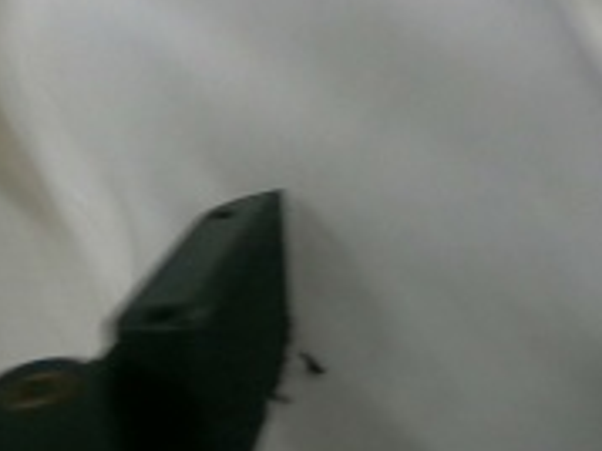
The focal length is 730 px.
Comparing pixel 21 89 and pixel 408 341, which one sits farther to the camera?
pixel 21 89

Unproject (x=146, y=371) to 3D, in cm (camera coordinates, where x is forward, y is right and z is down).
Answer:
(7.3, -1.4, 1.4)

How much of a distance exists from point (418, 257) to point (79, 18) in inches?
3.66

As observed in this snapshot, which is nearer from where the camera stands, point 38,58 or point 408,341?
point 408,341

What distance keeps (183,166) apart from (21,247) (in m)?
0.035

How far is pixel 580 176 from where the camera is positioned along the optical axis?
0.480 ft

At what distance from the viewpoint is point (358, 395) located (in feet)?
0.420

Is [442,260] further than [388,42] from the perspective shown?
No

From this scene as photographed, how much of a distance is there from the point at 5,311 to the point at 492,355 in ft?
0.297

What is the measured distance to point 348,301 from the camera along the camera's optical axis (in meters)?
0.138

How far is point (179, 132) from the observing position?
154 mm

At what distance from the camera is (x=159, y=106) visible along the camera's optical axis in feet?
0.517

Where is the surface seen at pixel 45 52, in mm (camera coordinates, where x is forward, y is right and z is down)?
(167, -54, -37)

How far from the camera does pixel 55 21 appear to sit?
0.171 meters

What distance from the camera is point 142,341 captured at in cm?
7.3

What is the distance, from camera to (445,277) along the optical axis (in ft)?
0.446

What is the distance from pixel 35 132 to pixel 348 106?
6.4 cm

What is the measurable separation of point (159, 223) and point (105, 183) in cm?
1.6

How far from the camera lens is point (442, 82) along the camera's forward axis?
0.157m

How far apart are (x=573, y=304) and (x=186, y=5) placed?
10.6cm

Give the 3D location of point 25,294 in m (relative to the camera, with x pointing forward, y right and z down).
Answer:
(0.148, -0.051, 0.013)
